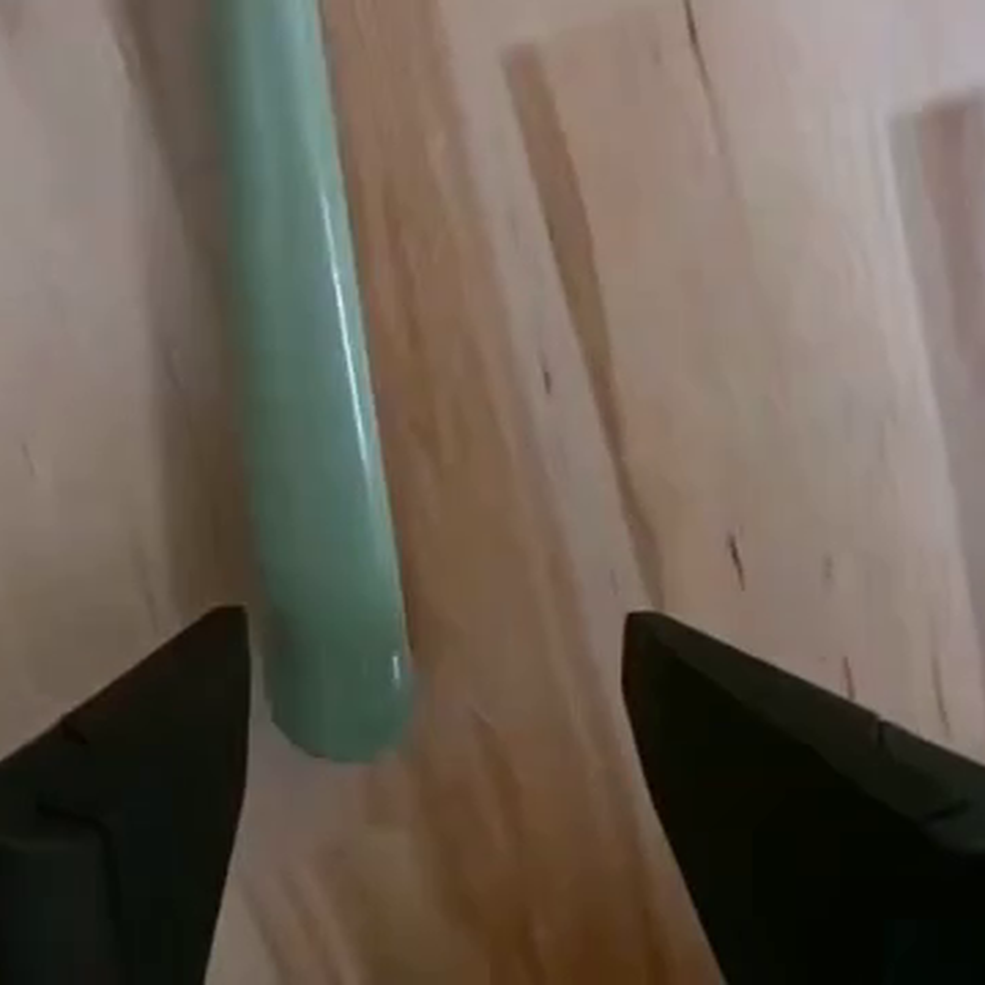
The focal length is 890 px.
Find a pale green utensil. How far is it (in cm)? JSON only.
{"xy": [318, 493], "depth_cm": 11.3}
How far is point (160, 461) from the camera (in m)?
0.12
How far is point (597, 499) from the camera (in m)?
0.12
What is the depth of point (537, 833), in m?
0.14
